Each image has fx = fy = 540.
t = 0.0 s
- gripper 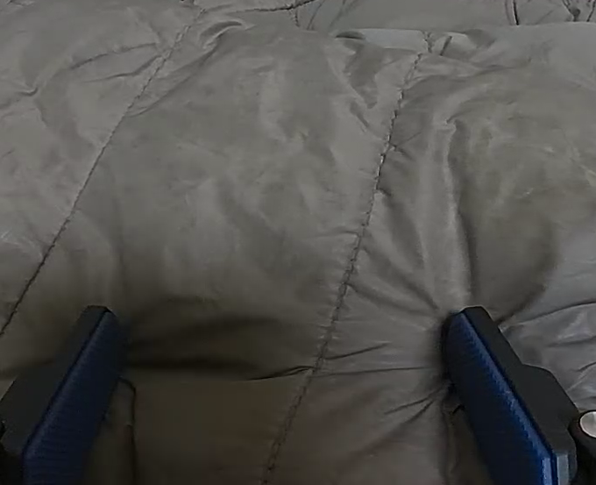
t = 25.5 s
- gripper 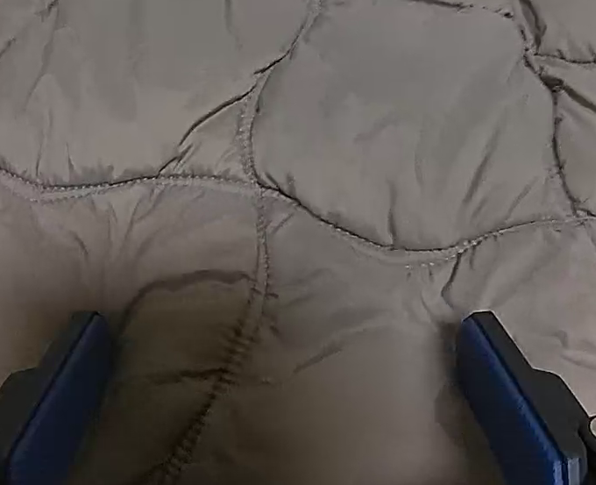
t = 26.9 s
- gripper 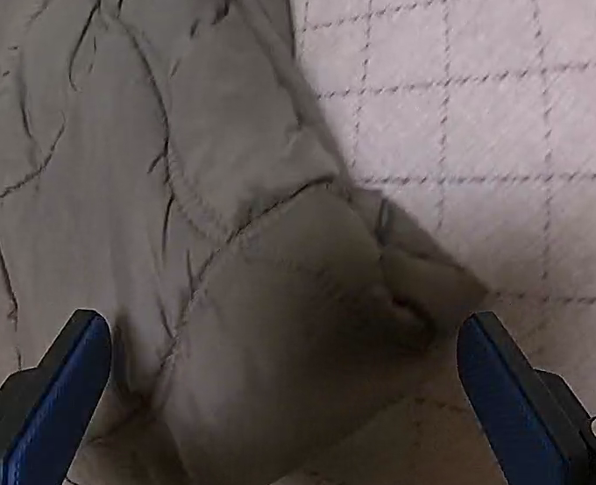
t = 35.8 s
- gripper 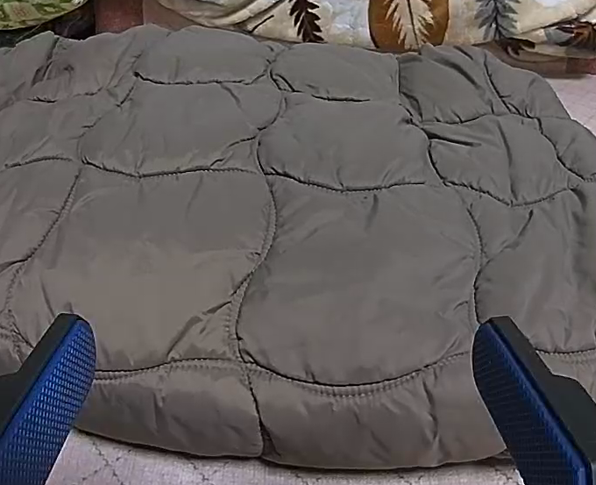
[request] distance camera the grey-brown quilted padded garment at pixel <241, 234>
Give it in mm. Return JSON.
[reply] {"result_mm": 232}
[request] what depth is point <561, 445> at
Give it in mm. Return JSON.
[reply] {"result_mm": 74}
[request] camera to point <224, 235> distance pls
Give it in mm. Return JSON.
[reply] {"result_mm": 230}
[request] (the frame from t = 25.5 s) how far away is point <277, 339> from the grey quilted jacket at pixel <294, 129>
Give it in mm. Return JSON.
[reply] {"result_mm": 57}
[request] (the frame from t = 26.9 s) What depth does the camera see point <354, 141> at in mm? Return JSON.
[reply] {"result_mm": 190}
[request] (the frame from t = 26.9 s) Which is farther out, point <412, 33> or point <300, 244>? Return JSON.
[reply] {"result": "point <412, 33>"}
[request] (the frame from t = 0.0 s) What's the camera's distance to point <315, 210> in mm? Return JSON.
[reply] {"result_mm": 129}
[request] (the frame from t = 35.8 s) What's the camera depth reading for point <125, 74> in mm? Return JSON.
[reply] {"result_mm": 339}
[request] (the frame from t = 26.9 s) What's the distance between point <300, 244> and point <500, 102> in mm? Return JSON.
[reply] {"result_mm": 78}
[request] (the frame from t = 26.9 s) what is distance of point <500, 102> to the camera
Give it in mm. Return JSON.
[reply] {"result_mm": 155}
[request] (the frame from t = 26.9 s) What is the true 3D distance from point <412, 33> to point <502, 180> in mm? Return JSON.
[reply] {"result_mm": 68}
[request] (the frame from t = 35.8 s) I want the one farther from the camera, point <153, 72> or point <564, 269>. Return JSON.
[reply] {"result": "point <153, 72>"}
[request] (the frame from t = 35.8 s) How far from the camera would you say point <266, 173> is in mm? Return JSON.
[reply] {"result_mm": 260}
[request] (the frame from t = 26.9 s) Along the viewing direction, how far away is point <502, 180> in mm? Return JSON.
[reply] {"result_mm": 150}
